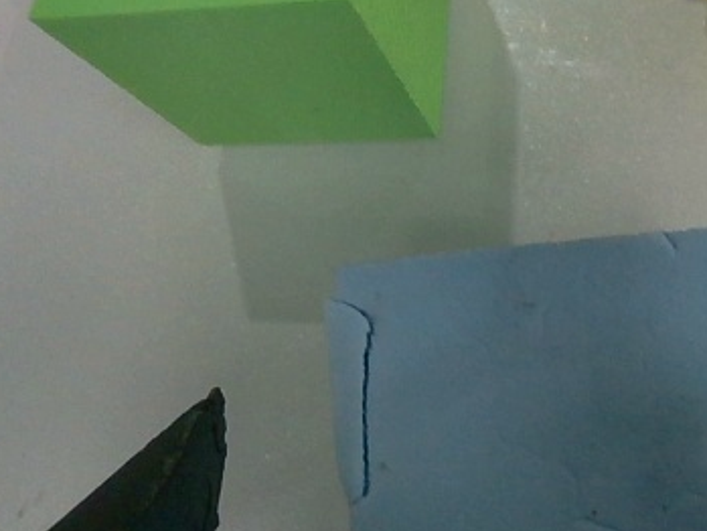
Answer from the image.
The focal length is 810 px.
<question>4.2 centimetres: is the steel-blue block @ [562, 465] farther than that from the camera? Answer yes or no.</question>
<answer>Yes</answer>
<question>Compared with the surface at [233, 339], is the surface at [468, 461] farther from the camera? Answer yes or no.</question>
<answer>No</answer>
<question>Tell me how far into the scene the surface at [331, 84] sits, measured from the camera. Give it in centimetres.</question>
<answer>16.6 centimetres</answer>
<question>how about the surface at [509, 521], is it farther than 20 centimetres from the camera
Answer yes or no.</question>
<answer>No</answer>
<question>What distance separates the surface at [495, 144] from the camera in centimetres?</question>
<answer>19.0 centimetres</answer>
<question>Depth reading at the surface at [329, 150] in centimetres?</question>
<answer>20.4 centimetres</answer>
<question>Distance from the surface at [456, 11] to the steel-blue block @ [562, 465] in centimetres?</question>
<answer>13.3 centimetres</answer>
